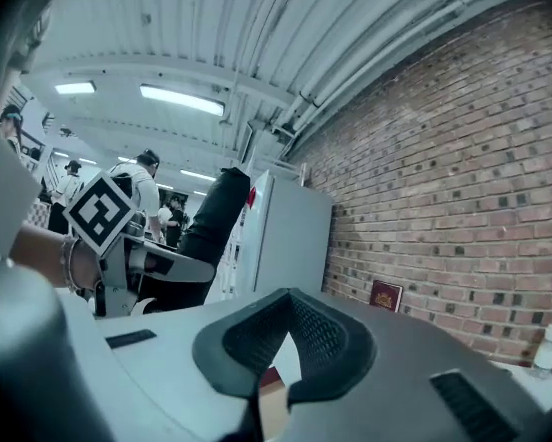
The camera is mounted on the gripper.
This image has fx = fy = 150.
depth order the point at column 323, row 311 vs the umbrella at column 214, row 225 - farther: The umbrella at column 214, row 225
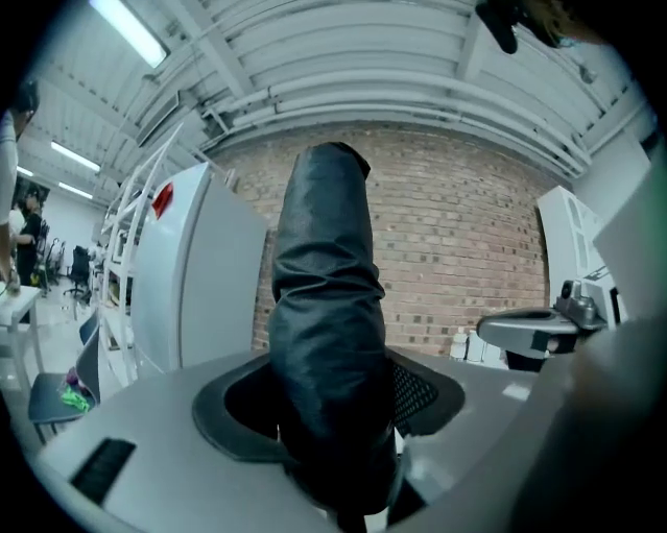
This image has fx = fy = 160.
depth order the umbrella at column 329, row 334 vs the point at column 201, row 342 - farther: The point at column 201, row 342
